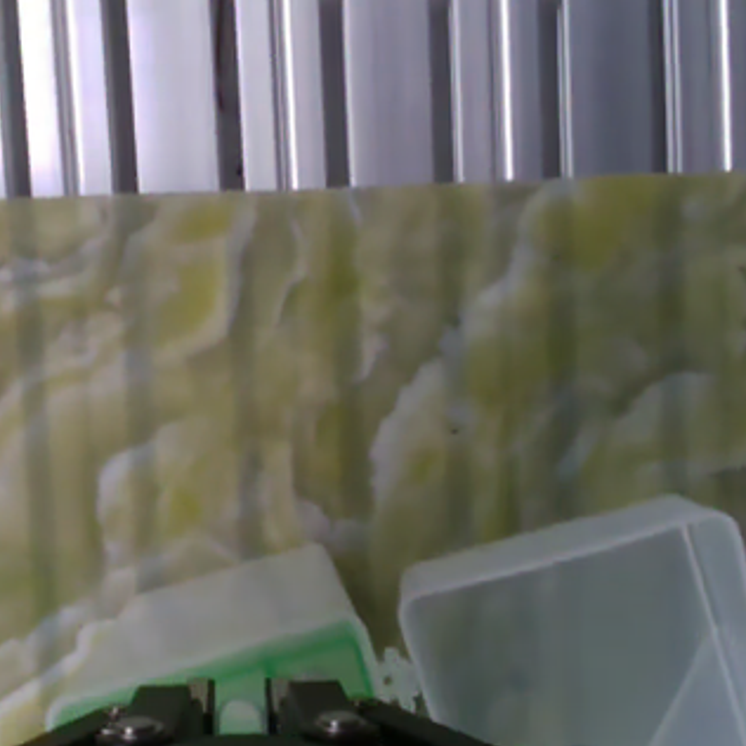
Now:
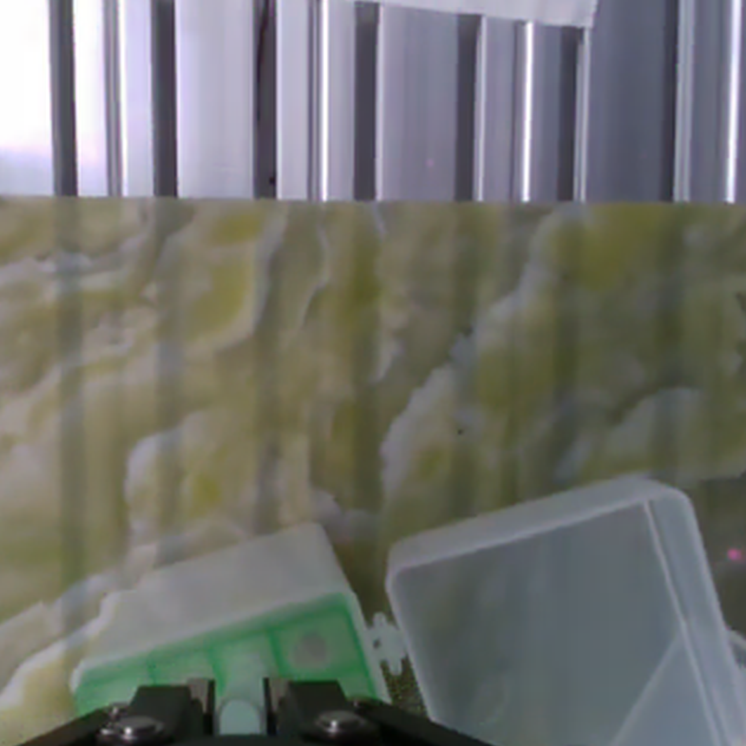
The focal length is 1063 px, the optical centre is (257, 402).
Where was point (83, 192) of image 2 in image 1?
[37, 192]
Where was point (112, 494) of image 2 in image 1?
[83, 515]
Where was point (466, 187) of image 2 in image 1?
[446, 168]
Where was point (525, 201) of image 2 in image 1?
[509, 180]
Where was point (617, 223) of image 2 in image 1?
[609, 198]
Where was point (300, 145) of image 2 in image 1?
[267, 132]
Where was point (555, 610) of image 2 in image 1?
[566, 617]
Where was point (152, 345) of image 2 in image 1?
[119, 354]
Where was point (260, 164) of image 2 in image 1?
[225, 154]
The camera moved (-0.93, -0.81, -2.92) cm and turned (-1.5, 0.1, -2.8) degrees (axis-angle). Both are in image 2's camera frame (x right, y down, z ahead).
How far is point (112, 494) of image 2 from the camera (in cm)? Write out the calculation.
Same point in image 1: (83, 515)
Lens distortion: small
Corrected for the turn = (83, 515) rotated by (1.5, -0.1, 2.8) degrees = (77, 478)
Parallax in x = 77 - 112 = -35 px
Pixels from centre = 77 - 257 = -180 px
Depth = (focal length * move right - pixels from centre * move ahead) / parallax = (1063 * (-0.93) - (-180) * (-2.92)) / (-35) = (-988.59 - 525.6) / (-35) = -1514.19 / (-35) = 43.3 cm
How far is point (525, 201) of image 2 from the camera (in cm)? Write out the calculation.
Same point in image 1: (509, 180)
Lens distortion: small
Corrected for the turn = (509, 180) rotated by (1.5, -0.1, 2.8) degrees = (520, 164)
Parallax in y = 164 - 201 = -37 px
Pixels from centre = 164 - 402 = -238 px
Depth = (focal length * move down - pixels from centre * move ahead) / parallax = (1063 * (-0.81) - (-238) * (-2.92)) / (-37) = (-861.03 - 694.96) / (-37) = -1555.99 / (-37) = 42.1 cm
